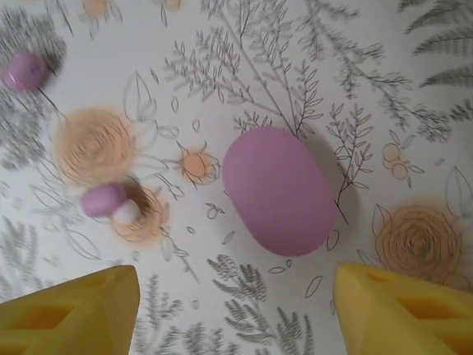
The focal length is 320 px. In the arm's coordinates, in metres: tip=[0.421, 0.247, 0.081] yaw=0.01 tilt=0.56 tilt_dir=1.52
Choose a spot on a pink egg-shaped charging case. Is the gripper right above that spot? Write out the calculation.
Pink egg-shaped charging case: pixel (278, 190)
Spot straight below the gripper: (229, 245)
Offset right in the picture: about 0.021 m
Offset up in the picture: about 0.027 m
Picture right, in the arm's axes = (cos(yaw), sin(yaw)) = (cos(0.01), sin(0.01)) = (1.000, 0.010)
Picture up, in the arm's axes = (-sin(yaw), cos(yaw)) = (-0.010, 1.000)
Move = offset right * picture right + offset up * picture up = 0.021 * (1.000, 0.010) + 0.027 * (-0.010, 1.000) = (0.021, 0.027) m
Goal = tip + move = (0.421, 0.247) + (0.021, 0.027) = (0.442, 0.274) m
Length of the move = sqrt(0.021^2 + 0.027^2) = 0.034 m
Lined up (within 0.02 m)? 0.034 >= 0.02, so no
